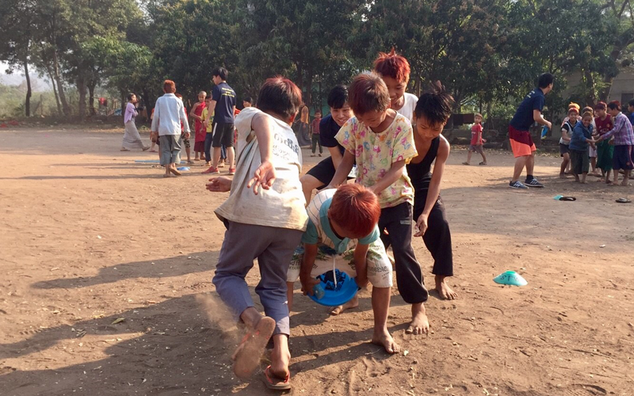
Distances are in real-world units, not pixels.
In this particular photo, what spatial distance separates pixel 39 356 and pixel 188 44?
27.0 m

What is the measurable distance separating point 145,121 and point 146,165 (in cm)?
2441

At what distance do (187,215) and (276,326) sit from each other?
4377mm

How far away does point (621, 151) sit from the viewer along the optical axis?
34.1 ft

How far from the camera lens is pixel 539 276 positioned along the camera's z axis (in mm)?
4578

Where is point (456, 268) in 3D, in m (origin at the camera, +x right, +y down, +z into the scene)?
(1.21, 0.62, 4.82)

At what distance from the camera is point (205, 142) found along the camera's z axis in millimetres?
12219

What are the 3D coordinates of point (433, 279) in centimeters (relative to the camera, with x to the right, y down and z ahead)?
(96, 68, 455)

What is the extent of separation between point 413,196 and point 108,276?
8.40 ft

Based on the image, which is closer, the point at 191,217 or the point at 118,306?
the point at 118,306

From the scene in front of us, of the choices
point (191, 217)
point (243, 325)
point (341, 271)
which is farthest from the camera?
point (191, 217)

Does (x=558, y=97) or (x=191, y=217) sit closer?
(x=191, y=217)

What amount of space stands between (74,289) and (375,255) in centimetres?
236

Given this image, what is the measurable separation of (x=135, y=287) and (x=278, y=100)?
2.02 m

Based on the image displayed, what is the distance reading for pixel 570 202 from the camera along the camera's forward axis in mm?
8516

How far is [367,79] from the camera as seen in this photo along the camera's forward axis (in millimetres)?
3176

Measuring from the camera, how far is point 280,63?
2177cm

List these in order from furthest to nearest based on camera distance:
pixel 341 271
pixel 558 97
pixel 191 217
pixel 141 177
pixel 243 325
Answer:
1. pixel 558 97
2. pixel 141 177
3. pixel 191 217
4. pixel 341 271
5. pixel 243 325

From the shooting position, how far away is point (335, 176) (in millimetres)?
3721

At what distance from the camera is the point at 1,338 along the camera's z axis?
3.26m

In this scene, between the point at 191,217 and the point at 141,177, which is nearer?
the point at 191,217

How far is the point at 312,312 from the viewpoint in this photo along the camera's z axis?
385 centimetres

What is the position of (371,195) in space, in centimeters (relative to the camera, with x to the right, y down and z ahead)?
(28, -1, 284)
